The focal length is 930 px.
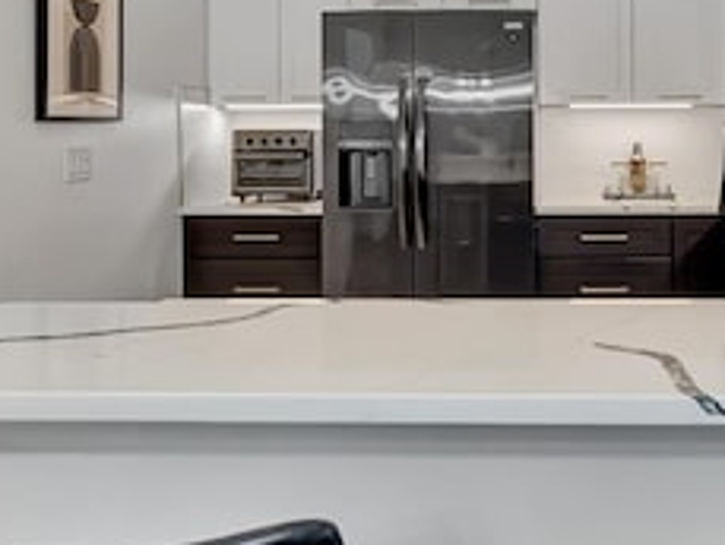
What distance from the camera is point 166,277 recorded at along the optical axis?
445cm

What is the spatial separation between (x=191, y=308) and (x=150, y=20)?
266cm

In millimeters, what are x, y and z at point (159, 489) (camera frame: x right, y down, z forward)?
(-264, 288, 1440)

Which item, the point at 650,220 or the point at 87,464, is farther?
the point at 650,220

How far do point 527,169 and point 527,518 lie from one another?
2757 millimetres

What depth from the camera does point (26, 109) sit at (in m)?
3.15

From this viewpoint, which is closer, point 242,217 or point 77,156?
point 77,156

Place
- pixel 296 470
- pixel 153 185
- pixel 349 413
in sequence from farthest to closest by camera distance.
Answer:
pixel 153 185
pixel 296 470
pixel 349 413

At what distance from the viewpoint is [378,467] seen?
1375 millimetres

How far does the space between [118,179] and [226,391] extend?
9.22ft

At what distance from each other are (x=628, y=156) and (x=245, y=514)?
357 centimetres

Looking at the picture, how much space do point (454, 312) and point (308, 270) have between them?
291 centimetres

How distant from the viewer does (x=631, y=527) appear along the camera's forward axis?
1.31 meters

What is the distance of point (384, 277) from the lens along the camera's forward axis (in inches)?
162

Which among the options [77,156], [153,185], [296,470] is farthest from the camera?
[153,185]

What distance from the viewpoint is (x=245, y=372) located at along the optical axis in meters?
1.25

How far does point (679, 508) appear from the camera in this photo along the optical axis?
129 centimetres

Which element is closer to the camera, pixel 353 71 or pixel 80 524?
pixel 80 524

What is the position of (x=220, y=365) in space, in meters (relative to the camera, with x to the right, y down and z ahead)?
(-0.17, 0.11, 1.29)

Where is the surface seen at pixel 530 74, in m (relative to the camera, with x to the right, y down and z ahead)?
(0.72, -0.85, 3.89)

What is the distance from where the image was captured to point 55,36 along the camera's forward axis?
10.6ft

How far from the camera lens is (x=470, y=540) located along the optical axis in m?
1.37

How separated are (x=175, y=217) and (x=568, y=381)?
11.5 ft
